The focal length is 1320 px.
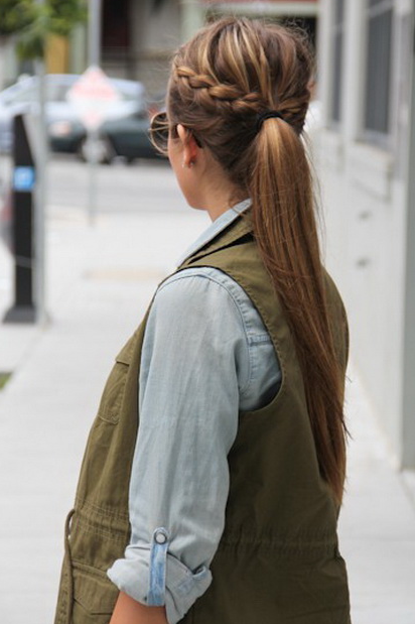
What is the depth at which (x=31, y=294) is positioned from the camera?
33.8 feet

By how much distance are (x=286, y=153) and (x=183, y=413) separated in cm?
42

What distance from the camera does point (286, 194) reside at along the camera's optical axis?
1918 mm

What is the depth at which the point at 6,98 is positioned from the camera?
2785 cm

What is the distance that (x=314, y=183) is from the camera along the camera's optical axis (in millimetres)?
2072

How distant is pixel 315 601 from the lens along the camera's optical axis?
192 centimetres

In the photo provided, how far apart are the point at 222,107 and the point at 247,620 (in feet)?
2.42

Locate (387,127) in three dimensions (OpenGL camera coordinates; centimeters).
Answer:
(106, 109, -778)

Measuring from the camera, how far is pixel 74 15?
13.1 m

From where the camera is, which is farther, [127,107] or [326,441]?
[127,107]

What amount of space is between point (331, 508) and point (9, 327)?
825 centimetres

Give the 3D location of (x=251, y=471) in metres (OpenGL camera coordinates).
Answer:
(0.06, -0.23, -1.88)

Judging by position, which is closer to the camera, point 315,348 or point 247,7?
point 315,348

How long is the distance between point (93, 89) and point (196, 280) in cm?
1492

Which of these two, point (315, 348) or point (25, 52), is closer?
point (315, 348)

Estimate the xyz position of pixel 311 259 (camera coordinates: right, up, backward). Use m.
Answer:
(0.15, 0.08, -1.95)

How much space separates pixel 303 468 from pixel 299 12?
3667 centimetres

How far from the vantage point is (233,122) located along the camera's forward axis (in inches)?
76.2

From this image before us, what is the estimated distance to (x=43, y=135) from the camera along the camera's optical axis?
10086 millimetres

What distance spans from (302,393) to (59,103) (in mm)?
27397

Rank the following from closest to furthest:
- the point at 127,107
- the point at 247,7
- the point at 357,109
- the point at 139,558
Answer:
the point at 139,558
the point at 247,7
the point at 357,109
the point at 127,107

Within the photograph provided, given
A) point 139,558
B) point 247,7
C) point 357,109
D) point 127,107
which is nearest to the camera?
point 139,558

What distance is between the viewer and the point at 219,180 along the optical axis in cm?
199
